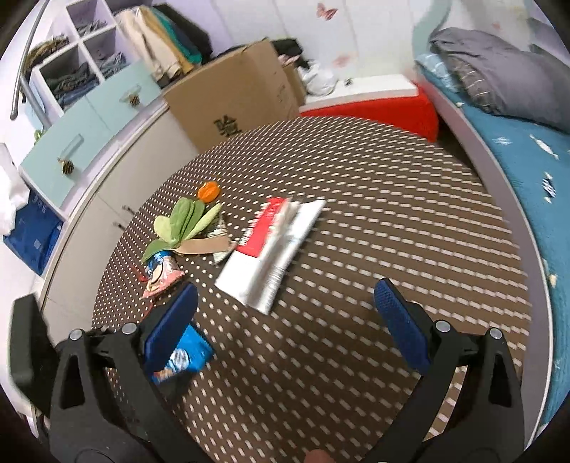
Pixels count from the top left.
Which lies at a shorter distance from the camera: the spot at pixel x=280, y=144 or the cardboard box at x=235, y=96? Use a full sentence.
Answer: The nearer to the camera, of the spot at pixel x=280, y=144 and the cardboard box at x=235, y=96, is the spot at pixel x=280, y=144.
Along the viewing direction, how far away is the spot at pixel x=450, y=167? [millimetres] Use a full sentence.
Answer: The camera is separated from the spot at pixel x=450, y=167 by 179 mm.
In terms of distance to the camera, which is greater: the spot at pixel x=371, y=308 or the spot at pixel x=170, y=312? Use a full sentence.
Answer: Of the spot at pixel x=371, y=308 and the spot at pixel x=170, y=312, the one with the larger depth is the spot at pixel x=371, y=308.
